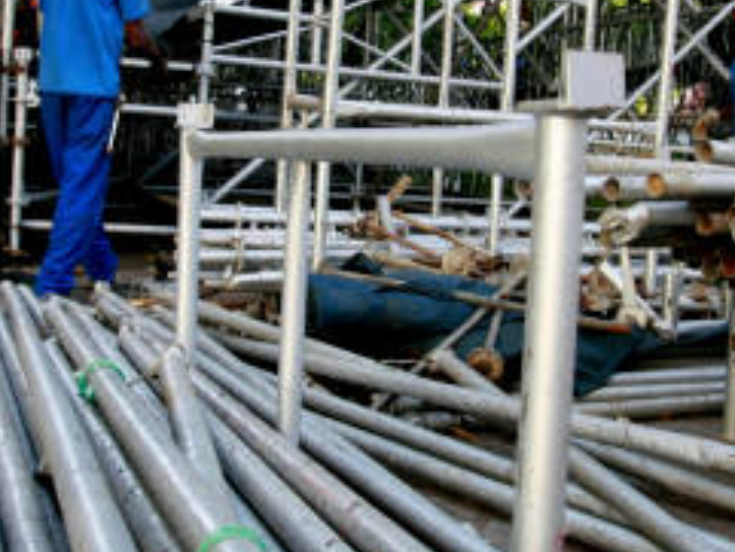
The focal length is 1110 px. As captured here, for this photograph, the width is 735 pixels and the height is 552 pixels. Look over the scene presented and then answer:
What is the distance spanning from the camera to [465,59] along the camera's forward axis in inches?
406

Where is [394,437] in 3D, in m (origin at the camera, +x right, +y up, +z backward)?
(0.08, -0.46, -3.26)

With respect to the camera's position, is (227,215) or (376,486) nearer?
(376,486)

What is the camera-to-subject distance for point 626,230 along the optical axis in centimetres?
285

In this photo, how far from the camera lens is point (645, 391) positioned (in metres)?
4.11

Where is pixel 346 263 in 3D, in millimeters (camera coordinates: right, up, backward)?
(-112, 70, -5860)

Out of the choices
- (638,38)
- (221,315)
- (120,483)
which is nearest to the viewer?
(120,483)

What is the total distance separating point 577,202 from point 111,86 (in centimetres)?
508

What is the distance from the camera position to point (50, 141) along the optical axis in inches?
253

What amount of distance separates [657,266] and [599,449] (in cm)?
344

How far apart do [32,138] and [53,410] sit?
6225 millimetres

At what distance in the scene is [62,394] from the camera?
244cm

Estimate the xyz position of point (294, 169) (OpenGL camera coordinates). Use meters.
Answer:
(-0.17, 0.25, -2.59)

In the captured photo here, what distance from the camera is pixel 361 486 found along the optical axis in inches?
95.7

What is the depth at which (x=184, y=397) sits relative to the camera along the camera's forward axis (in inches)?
95.2

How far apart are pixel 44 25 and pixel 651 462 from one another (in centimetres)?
447

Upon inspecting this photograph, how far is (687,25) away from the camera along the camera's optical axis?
10182 millimetres

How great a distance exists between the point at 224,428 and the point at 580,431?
1076mm

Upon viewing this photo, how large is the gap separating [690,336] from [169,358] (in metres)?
2.92

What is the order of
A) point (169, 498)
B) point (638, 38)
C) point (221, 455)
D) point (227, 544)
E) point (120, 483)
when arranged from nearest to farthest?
point (227, 544), point (169, 498), point (120, 483), point (221, 455), point (638, 38)

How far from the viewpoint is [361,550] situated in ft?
5.82

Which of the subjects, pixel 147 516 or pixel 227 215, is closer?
pixel 147 516

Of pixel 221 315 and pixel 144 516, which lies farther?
pixel 221 315
